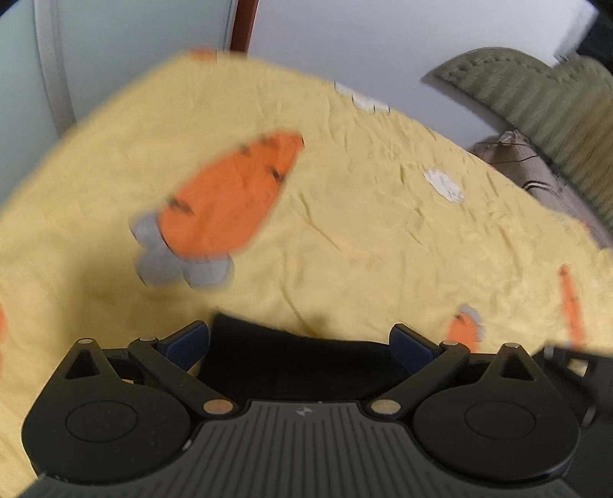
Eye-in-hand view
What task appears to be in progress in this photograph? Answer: The gripper appears to be handling a piece of black fabric.
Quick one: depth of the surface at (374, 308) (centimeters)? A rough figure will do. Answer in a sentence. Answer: The camera is 24 cm from the surface at (374, 308).
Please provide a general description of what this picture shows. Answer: A black two-fingered gripper is positioned at a piece of dark fabric on a large yellow cloth with orange and grey motifs, with a ribbed olive-green item in the upper right.
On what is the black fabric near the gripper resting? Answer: On the yellow patterned fabric.
